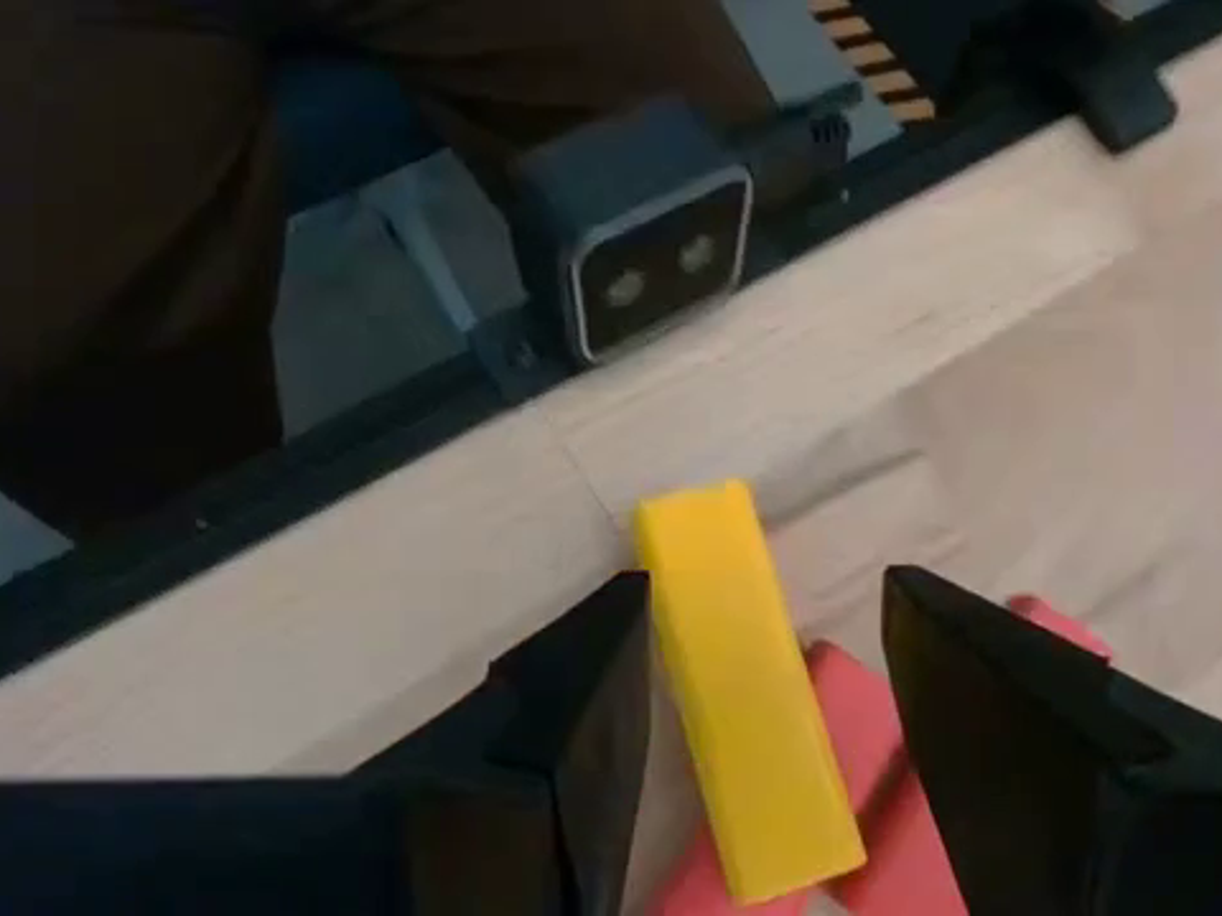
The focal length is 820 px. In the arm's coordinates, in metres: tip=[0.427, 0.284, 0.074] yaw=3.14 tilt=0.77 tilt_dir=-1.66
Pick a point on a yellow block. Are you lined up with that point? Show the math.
Yellow block: at (742, 685)
Spot straight below the gripper: (728, 656)
Gap right in the picture ≈ 0.002 m
Gap up in the picture ≈ -0.005 m
Picture right, in the arm's axes = (cos(yaw), sin(yaw)) = (cos(3.14), sin(3.14)) = (-1.000, 0.002)
Picture up, in the arm's axes = (-sin(yaw), cos(yaw)) = (-0.002, -1.000)
Move = gap right * picture right + gap up * picture up = 0.002 * (-1.000, 0.002) + (-0.005) * (-0.002, -1.000) = (-0.002, 0.005) m
Target = tip + move = (0.427, 0.284) + (-0.002, 0.005) = (0.425, 0.289) m
Distance to move = sqrt((-0.002)^2 + 0.005^2) = 0.005 m
Lined up (within 0.02 m)? 0.005 < 0.02, so yes
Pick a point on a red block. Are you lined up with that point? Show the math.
Red block: at (884, 754)
Spot straight below the gripper: (728, 656)
Gap right in the picture ≈ 0.032 m
Gap up in the picture ≈ -0.015 m
Picture right, in the arm's axes = (cos(yaw), sin(yaw)) = (cos(3.14), sin(3.14)) = (-1.000, 0.002)
Picture up, in the arm's axes = (-sin(yaw), cos(yaw)) = (-0.002, -1.000)
Move = gap right * picture right + gap up * picture up = 0.032 * (-1.000, 0.002) + (-0.015) * (-0.002, -1.000) = (-0.032, 0.015) m
Target = tip + move = (0.427, 0.284) + (-0.032, 0.015) = (0.395, 0.299) m
Distance to move = sqrt((-0.032)^2 + 0.015^2) = 0.035 m
Lined up (within 0.02 m)? 0.035 >= 0.02, so no
